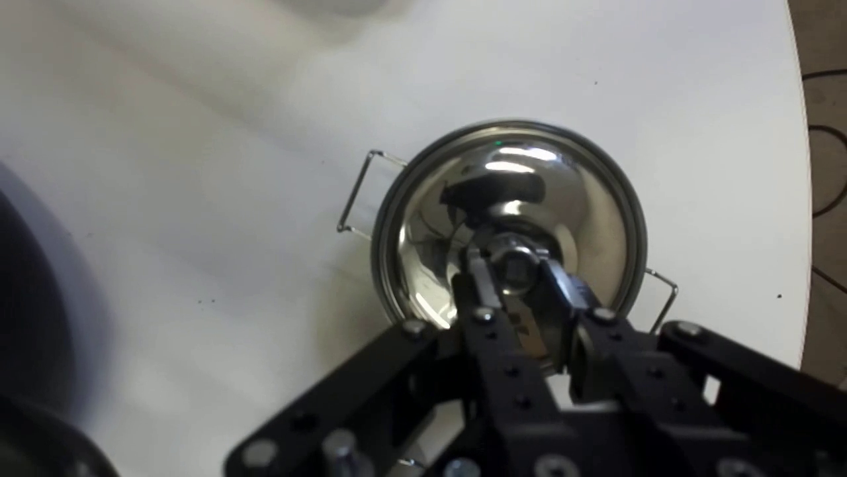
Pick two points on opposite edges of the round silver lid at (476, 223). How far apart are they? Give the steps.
True size ≈ 10.0 cm
Edges: (374, 232), (640, 210)
Size in pixels = √((640 − 374)² + (232 − 210)²) = 267 px
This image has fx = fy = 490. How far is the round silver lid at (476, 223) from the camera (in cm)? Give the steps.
Distance = focal length × true size / size in pixels = 490 × 10.0 / 267 = 18.4 cm
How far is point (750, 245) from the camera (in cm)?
21.8
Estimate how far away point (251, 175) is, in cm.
20.9
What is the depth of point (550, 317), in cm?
14.1
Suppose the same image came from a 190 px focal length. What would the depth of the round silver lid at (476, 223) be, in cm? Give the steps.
Distance = focal length × true size / size in pixels = 190 × 10.0 / 267 = 7.1 cm
